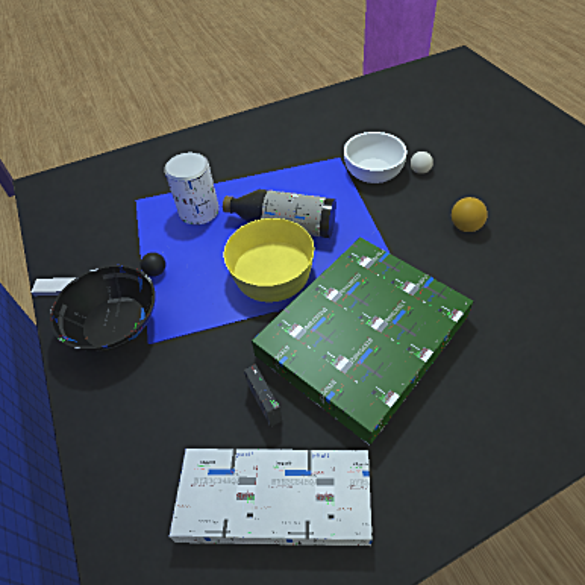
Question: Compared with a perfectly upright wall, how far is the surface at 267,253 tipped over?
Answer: 90 deg.

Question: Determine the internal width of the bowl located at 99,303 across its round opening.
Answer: 141 mm.

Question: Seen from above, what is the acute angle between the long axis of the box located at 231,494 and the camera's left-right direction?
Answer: 3 deg.

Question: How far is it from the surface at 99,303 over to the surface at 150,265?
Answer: 97 mm.

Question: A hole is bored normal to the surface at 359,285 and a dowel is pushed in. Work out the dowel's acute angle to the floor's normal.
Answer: 0 deg.

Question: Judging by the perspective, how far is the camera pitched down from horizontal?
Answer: 53 deg.

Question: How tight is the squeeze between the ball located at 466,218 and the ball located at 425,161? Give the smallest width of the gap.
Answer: 114 mm.

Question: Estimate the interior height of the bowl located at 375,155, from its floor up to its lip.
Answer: 47 mm.

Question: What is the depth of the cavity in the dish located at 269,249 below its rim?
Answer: 48 mm.

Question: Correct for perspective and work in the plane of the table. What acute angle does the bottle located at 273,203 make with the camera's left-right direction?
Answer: 14 deg.

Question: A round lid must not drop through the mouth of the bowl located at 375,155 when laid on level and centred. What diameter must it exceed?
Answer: 109 mm.

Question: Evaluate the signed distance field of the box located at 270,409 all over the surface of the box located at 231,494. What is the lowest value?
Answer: 40 mm.

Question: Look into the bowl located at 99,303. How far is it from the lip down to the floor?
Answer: 46 mm.

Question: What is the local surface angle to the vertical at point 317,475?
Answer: 90 deg.

